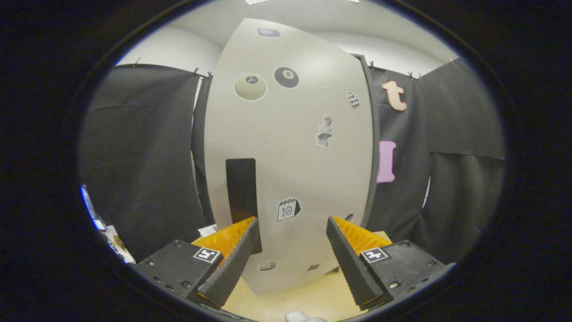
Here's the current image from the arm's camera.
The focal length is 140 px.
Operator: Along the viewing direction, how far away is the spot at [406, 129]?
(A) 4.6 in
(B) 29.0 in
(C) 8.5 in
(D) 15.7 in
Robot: (B) 29.0 in
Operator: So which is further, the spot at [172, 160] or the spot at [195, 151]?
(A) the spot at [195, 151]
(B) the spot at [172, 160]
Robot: (A) the spot at [195, 151]
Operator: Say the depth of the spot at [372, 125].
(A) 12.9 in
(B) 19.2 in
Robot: (A) 12.9 in
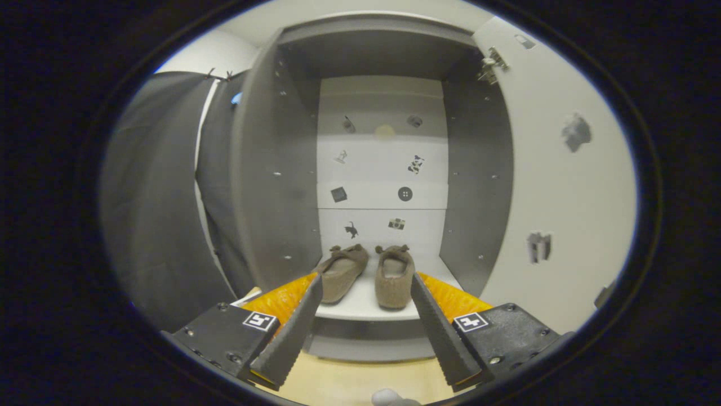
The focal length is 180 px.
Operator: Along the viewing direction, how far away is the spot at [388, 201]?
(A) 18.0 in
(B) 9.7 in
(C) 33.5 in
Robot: (A) 18.0 in
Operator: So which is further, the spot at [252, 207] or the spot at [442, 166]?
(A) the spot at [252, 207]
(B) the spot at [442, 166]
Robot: (B) the spot at [442, 166]
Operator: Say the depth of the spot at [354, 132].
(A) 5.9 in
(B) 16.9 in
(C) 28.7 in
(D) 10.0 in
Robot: (B) 16.9 in
